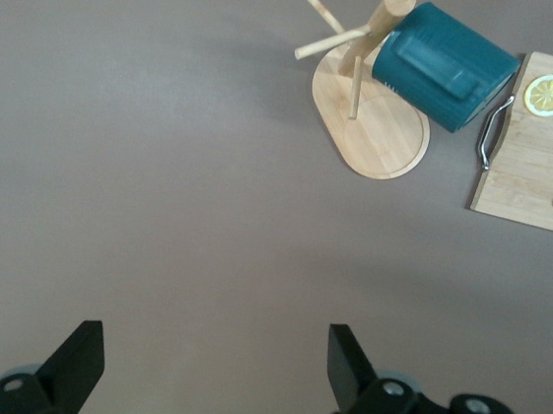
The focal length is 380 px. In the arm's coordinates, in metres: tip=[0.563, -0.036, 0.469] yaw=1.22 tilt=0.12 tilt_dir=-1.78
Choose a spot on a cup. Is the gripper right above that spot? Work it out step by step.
Cup: at (444, 54)
Where the gripper would land: (268, 208)
Gap right in the picture ≈ 0.160 m
Gap up in the picture ≈ 0.164 m
Picture right, in the arm's axes = (cos(yaw), sin(yaw)) = (cos(1.22), sin(1.22)) = (0.344, 0.939)
Picture up, in the arm's axes = (-sin(yaw), cos(yaw)) = (-0.939, 0.344)
Move = gap right · picture right + gap up · picture up = 0.160 · (0.344, 0.939) + 0.164 · (-0.939, 0.344) = (-0.099, 0.207) m
New position = tip + move = (0.563, -0.036) + (-0.099, 0.207) = (0.464, 0.171) m
Length of the move = √((-0.099)² + 0.207²) = 0.229 m
Lined up (within 0.02 m)? 0.229 ≥ 0.02, so no
